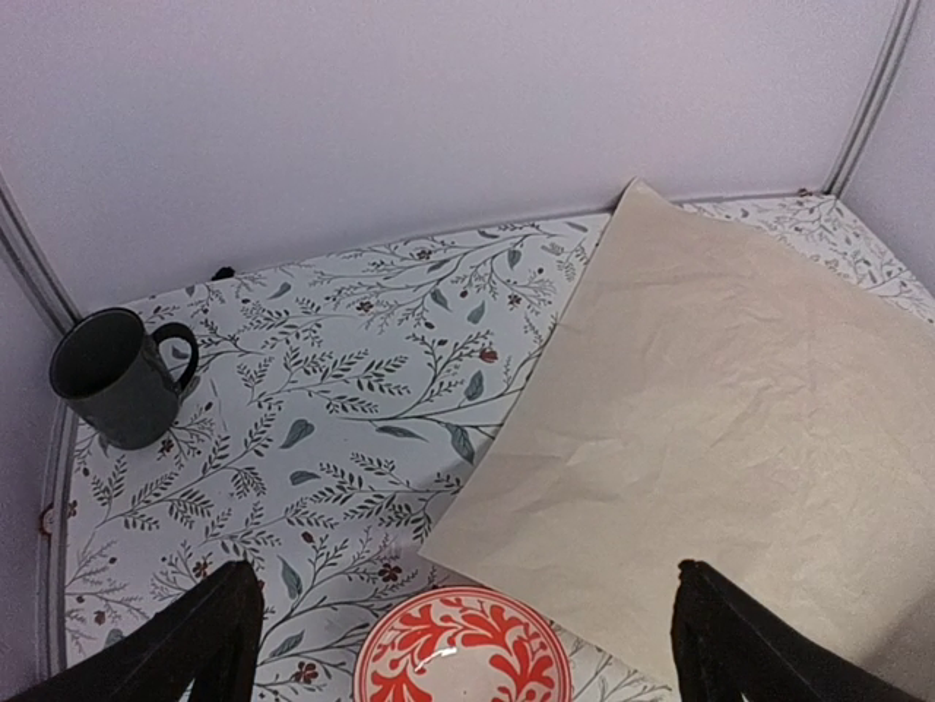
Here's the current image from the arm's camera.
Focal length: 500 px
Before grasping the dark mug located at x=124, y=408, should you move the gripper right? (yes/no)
no
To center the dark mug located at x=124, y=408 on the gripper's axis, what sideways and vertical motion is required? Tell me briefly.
The gripper should go 25.5 cm left and 9.1 cm down.
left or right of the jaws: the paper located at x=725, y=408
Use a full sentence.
Relative to the gripper, the paper located at x=725, y=408 is on the right.
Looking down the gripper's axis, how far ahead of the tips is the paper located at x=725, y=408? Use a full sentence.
Ignoring sideways offset, the paper located at x=725, y=408 is ahead of the fingertips along the gripper's pointing direction by 27.4 cm.
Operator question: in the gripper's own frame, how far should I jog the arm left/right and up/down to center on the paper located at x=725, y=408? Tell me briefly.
Move the gripper 23.1 cm right and 13.6 cm down.
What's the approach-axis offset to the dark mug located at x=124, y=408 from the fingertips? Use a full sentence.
The forward distance from the fingertips along the approach axis to the dark mug located at x=124, y=408 is 19.8 cm.
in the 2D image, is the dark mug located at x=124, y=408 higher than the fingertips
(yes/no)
Yes.
